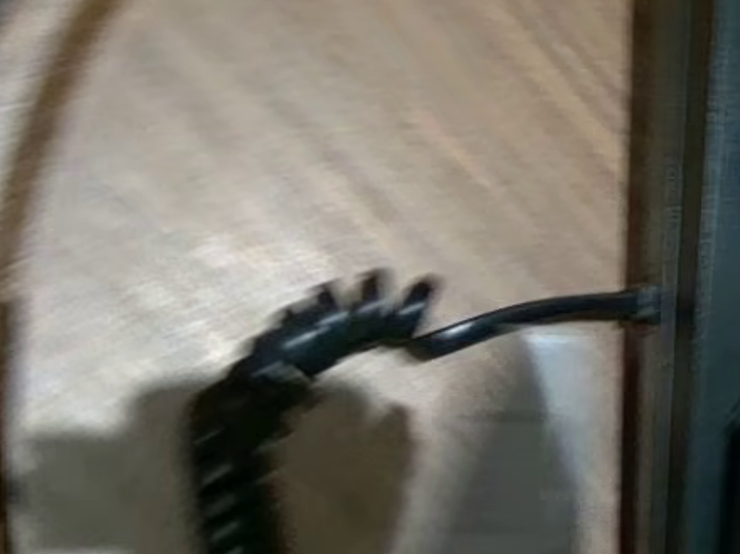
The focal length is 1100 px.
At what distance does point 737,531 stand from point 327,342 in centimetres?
9.4

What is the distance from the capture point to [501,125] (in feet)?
0.852

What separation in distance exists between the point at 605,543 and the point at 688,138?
0.095 metres

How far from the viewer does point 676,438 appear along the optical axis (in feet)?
0.708

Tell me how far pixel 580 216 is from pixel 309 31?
0.238ft

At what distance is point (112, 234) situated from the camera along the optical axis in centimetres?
24.6

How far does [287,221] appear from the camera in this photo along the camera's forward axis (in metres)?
0.251

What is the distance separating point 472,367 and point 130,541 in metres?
0.081

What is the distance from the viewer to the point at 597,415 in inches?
9.84

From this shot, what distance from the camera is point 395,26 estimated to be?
261 millimetres

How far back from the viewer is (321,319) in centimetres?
24.1

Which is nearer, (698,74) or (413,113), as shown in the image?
(698,74)

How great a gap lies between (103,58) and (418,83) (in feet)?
0.216

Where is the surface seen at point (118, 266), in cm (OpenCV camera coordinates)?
(-5.0, -0.1, 24.5)

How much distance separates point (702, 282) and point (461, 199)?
0.066 metres

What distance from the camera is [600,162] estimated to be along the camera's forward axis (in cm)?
25.9

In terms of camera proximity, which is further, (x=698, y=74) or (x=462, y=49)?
(x=462, y=49)

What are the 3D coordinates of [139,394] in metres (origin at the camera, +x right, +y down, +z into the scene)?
(-0.046, 0.025, 0.241)

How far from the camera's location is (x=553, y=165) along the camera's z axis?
25.9cm

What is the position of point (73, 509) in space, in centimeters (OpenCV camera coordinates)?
(-5.9, 4.8, 23.5)
